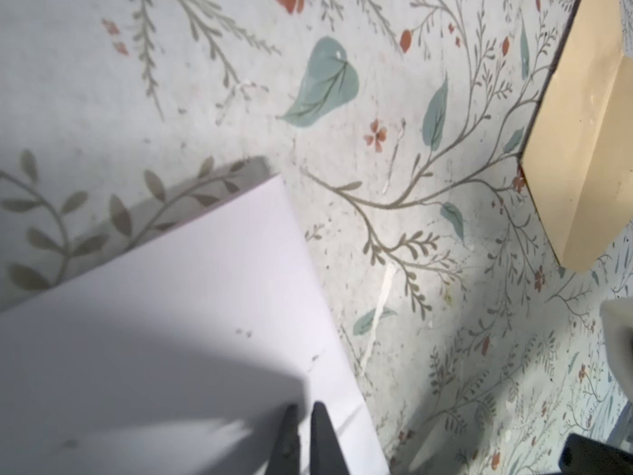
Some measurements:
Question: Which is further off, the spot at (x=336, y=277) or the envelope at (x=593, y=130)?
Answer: The envelope at (x=593, y=130), it's more distant.

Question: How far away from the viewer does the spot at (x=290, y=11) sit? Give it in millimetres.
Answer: 88 mm or so.

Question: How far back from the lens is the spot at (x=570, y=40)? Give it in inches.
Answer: That's 8.5 in.

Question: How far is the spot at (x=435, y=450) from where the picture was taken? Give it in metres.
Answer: About 0.150 m from the camera.

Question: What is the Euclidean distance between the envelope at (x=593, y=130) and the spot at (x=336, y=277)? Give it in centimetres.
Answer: About 28.4 cm, straight-line.

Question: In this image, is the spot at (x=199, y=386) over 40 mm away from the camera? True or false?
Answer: true

